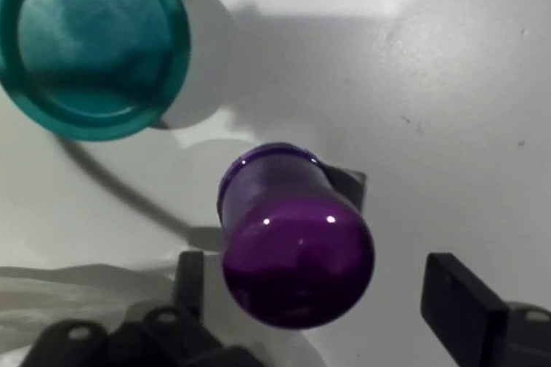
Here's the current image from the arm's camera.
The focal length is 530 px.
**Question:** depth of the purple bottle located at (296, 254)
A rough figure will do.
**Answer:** 15 centimeters.

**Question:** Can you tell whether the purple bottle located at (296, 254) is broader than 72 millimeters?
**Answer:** No.

